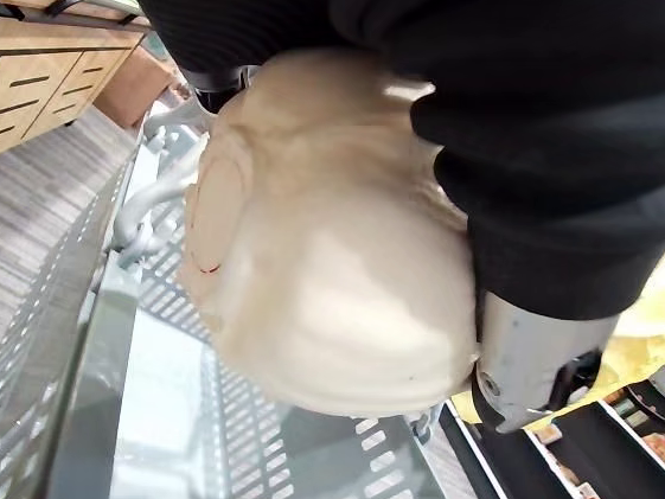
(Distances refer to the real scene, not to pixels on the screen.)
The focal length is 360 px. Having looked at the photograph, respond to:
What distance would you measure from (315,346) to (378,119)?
1.95 inches

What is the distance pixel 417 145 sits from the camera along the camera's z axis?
0.251ft

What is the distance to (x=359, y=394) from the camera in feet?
0.261

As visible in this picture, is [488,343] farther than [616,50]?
Yes

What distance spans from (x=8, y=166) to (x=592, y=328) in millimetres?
1387

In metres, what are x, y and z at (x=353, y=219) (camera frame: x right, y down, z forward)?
(0.005, -0.006, 0.075)

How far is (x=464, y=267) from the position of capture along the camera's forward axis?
7.8 cm

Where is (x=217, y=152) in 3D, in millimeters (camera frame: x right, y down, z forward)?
(-28, -23, 90)

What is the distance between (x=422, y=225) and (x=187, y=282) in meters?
0.063

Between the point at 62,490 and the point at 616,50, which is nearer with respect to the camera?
the point at 616,50

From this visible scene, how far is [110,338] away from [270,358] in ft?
0.327

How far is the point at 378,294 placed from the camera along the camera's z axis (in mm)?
74

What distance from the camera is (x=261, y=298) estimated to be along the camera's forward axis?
7.9cm

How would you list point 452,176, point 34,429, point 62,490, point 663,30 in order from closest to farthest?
point 663,30 < point 452,176 < point 62,490 < point 34,429

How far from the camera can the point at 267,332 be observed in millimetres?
78

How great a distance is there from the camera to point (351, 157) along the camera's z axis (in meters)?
0.077

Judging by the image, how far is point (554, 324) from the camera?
0.229 feet

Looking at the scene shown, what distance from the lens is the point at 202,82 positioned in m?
0.107

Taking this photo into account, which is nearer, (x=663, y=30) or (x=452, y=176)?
(x=663, y=30)

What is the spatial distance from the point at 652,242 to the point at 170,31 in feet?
0.345

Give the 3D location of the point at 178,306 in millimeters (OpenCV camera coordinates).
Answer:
(-169, 63, 396)

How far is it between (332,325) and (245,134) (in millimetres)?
48

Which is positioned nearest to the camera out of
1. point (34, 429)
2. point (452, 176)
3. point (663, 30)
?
point (663, 30)
